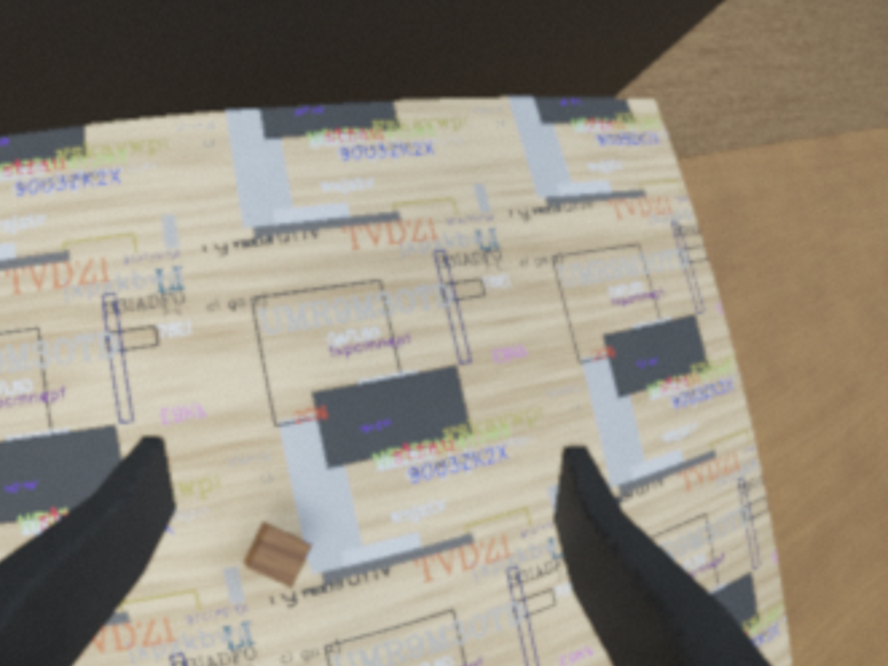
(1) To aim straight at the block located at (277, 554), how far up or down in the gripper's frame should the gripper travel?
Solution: Down: 134 mm.
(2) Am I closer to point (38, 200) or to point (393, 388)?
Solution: Point (393, 388).
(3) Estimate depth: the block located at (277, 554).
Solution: 298 mm.
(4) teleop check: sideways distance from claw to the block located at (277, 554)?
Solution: Left: 51 mm.
